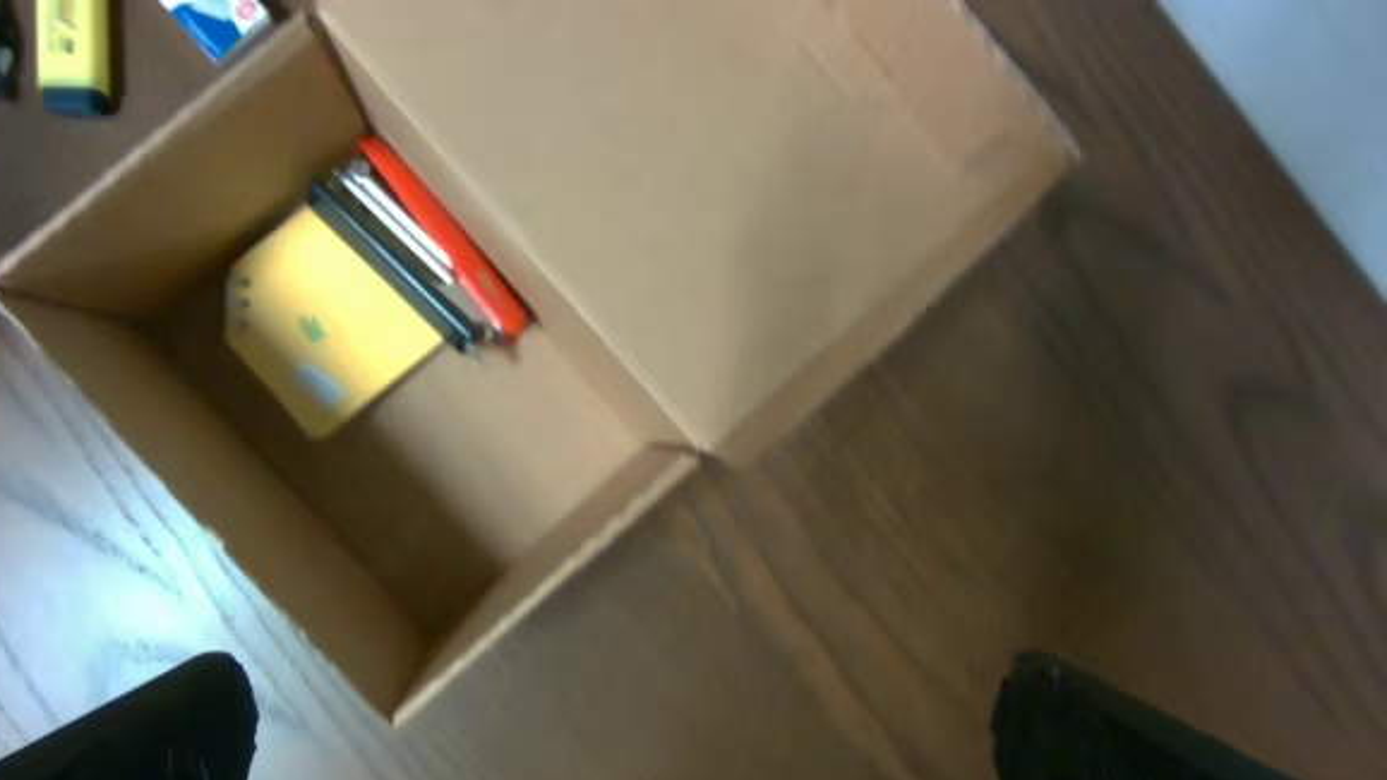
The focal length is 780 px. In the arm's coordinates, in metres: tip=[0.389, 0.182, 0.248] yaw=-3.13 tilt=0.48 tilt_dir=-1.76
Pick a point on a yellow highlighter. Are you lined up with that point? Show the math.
Yellow highlighter: pixel (61, 68)
Spot straight below the gripper: (561, 552)
Offset right in the image ≈ -0.207 m
Offset up in the image ≈ 0.192 m
Image right, in the arm's axes = (cos(yaw), sin(yaw)) = (cos(-3.13), sin(-3.13)) = (-1.000, -0.012)
Image up, in the arm's axes = (-sin(yaw), cos(yaw)) = (0.012, -1.000)
Move = offset right * image right + offset up * image up = -0.207 * (-1.000, -0.012) + 0.192 * (0.012, -1.000) = (0.209, -0.190) m
New position = tip + move = (0.389, 0.182) + (0.209, -0.190) = (0.598, -0.008) m
Distance to move = sqrt(0.209^2 + (-0.190)^2) = 0.282 m
Lined up (within 0.02 m)? 0.282 >= 0.02, so no
